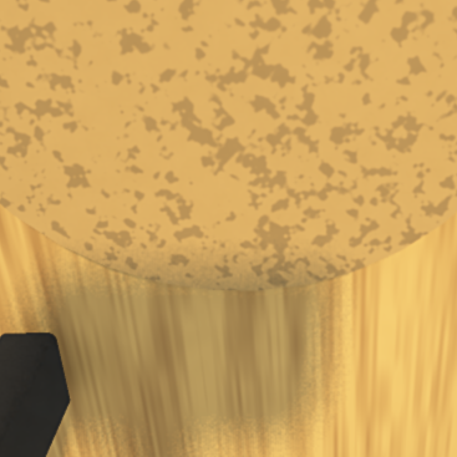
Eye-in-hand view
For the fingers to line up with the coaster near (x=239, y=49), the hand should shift 1.3 centimeters to the left.
